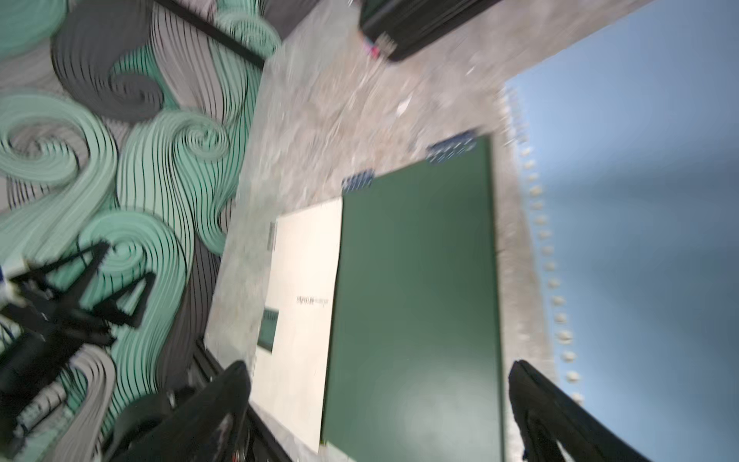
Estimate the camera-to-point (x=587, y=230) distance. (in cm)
15.7 centimeters
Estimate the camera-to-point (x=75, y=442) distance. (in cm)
51.6 centimeters
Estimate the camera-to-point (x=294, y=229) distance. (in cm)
40.3 centimeters
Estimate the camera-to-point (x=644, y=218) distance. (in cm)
14.0 centimeters
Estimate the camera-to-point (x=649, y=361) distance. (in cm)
13.0 centimeters
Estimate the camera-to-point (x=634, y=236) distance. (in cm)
14.1 centimeters
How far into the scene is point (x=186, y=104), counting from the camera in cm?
65.9 centimeters
